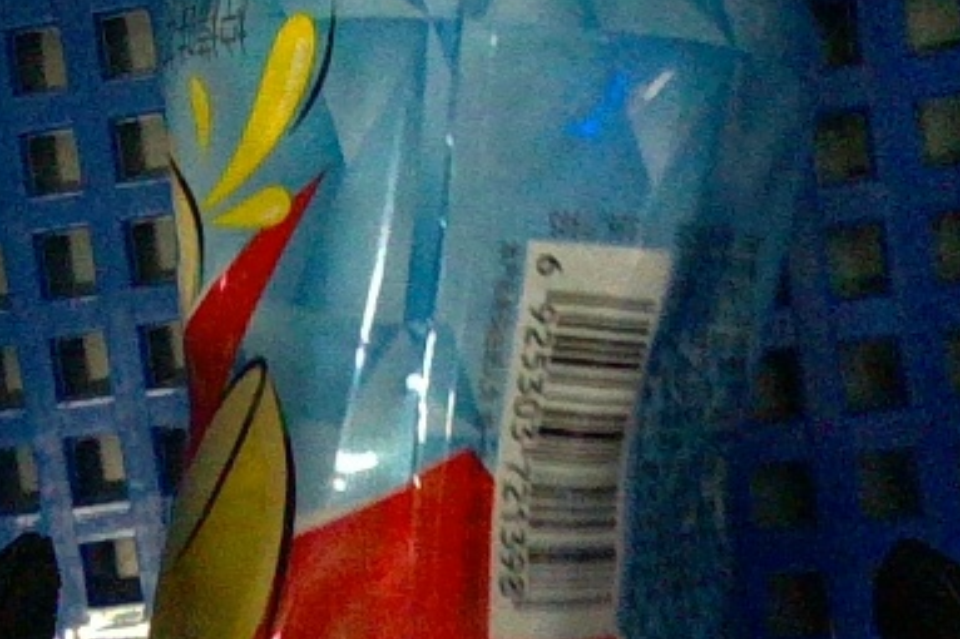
Up or down in the image to point at the bottle at (490, 43)? Reply in plain English.
Answer: Should be up.
